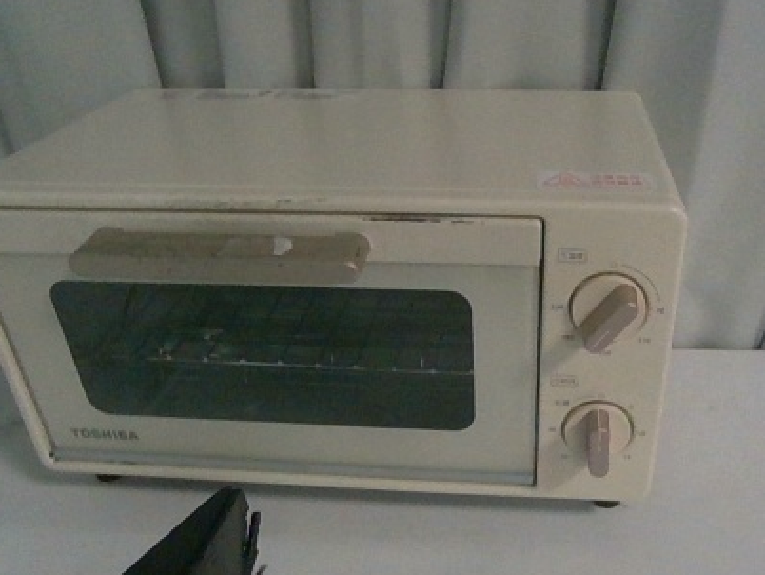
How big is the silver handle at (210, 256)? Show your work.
Actual size ~ 14.0 cm
Edge pixels: (73, 254), (366, 259)
Size in pixels = sqrt((366 - 73)**2 + (259 - 254)**2) = 293 px
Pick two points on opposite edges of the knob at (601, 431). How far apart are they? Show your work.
Actual size ~ 3.3 cm
Edge pixels: (578, 452), (624, 412)
Size in pixels = sqrt((624 - 578)**2 + (452 - 412)**2) = 61 px
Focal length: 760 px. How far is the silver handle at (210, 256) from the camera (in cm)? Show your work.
Depth = focal length * actual size / size in pixels = 760 * 14.0 / 293 = 36.3 cm
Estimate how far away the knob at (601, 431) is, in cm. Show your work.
Depth = focal length * actual size / size in pixels = 760 * 3.3 / 61 = 41.1 cm
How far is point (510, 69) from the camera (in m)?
0.504
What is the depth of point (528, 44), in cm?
49.4
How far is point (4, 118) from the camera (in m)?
0.535
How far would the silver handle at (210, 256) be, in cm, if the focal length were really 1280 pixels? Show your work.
Depth = focal length * actual size / size in pixels = 1280 * 14.0 / 293 = 61.2 cm
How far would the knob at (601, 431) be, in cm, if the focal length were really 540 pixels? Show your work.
Depth = focal length * actual size / size in pixels = 540 * 3.3 / 61 = 29.2 cm
